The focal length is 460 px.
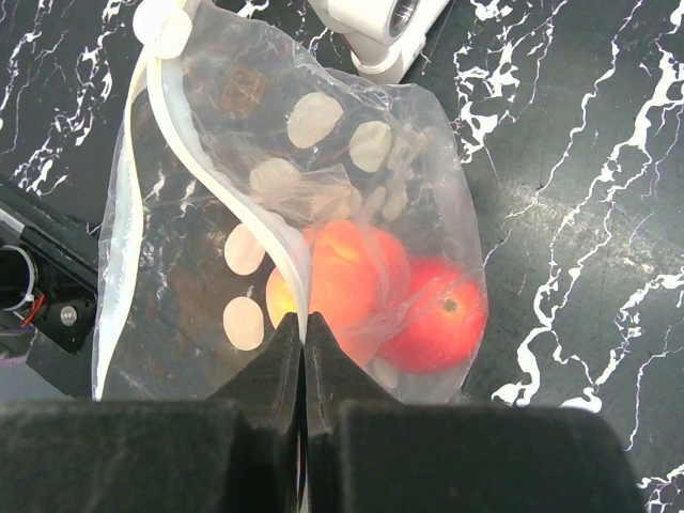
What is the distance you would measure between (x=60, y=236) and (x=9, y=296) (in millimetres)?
74

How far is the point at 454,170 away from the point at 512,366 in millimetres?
148

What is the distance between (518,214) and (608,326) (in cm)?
9.7

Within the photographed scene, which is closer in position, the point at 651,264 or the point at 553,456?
the point at 553,456

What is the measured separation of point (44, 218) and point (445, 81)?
0.405 meters

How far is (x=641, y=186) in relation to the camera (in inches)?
12.72

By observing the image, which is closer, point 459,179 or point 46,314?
point 459,179

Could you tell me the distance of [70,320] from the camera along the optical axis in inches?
16.99

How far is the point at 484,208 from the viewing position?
1.141 feet

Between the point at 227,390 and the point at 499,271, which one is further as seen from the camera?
the point at 499,271

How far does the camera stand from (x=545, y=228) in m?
0.337

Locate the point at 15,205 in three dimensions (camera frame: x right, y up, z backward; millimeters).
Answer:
(-345, 54, -463)

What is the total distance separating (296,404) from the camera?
0.272 feet

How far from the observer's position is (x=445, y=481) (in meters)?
0.031

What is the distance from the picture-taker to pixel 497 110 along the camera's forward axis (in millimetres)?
345

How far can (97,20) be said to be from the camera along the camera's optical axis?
435 mm

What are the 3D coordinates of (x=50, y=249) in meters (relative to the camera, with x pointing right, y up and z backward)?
(-0.296, 0.007, -0.448)

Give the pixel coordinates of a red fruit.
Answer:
(437, 315)

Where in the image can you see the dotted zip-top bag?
(175, 277)
